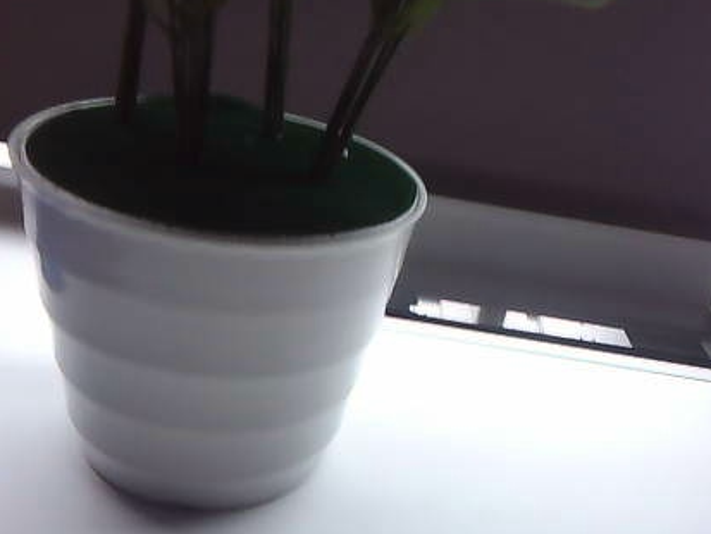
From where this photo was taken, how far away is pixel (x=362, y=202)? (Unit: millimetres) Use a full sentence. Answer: The depth of pixel (x=362, y=202) is 341 millimetres.
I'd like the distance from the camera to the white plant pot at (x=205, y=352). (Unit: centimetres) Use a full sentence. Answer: The range from the camera to the white plant pot at (x=205, y=352) is 28.2 centimetres.
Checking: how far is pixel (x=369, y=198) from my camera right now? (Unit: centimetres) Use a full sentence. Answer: Pixel (x=369, y=198) appears at a camera distance of 34.2 centimetres.
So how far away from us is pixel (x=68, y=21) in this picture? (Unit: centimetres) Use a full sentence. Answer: The distance between the lens and pixel (x=68, y=21) is 58.9 centimetres.
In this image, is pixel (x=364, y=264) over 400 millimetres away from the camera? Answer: No
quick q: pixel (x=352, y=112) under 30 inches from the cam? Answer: Yes
